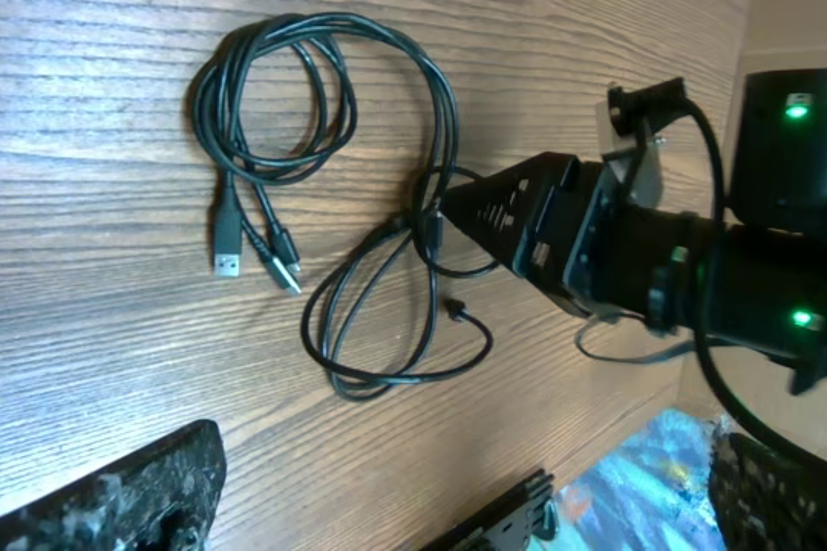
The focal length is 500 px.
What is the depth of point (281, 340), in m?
0.32
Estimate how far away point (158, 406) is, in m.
0.27
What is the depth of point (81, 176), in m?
0.23
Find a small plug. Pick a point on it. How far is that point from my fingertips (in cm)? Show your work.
Where the fingertips would meet: pixel (469, 452), depth ≈ 9.5 cm
Small plug: pixel (281, 239), depth ≈ 29.2 cm
Forward = object depth - fingertip depth = 29.2 - 9.5 = 19.7 cm
Right of the fingertips ≈ -11.3 cm
Down from the fingertips ≈ -5.5 cm
Total distance = √(forward² + right² + down²) = √(19.7² + (-11.3)² + (-5.5)²) = 23.4 cm
